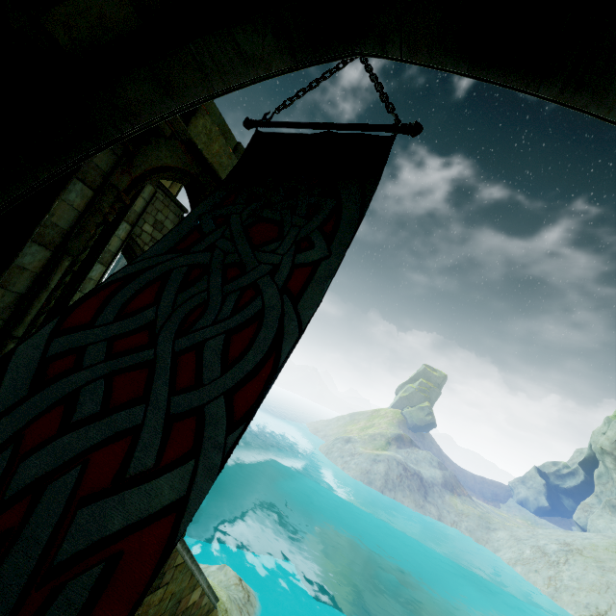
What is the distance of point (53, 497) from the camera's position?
1579 millimetres

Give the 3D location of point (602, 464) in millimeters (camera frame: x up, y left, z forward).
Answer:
(-22883, -43021, 45062)

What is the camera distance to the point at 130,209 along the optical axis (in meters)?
9.79

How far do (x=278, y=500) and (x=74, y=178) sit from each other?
133 feet

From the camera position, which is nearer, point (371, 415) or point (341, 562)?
point (341, 562)

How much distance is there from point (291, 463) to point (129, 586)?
54018 millimetres

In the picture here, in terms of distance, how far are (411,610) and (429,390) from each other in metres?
53.3

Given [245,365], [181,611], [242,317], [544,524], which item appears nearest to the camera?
[245,365]

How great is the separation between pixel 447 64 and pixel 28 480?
4135 millimetres

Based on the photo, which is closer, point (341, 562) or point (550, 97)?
point (550, 97)

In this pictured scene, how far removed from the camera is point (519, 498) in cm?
5716

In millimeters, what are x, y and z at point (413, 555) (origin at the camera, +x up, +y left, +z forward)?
(-25675, -10918, 31906)

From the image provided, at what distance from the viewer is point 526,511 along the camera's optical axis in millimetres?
55625

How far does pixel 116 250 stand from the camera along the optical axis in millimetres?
9812

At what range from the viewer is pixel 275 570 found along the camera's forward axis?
51.0 feet

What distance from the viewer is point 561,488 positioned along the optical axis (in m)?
56.2

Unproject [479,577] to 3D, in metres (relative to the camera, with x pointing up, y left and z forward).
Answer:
(-28.55, -18.23, 32.69)

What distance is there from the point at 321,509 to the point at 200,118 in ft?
136

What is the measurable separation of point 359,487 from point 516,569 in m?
17.7

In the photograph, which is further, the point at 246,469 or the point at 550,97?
the point at 246,469

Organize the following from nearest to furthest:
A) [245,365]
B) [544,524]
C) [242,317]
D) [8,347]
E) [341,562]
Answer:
[245,365]
[242,317]
[8,347]
[341,562]
[544,524]

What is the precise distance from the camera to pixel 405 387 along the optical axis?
7725 centimetres

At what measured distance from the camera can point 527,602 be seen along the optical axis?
2864 cm
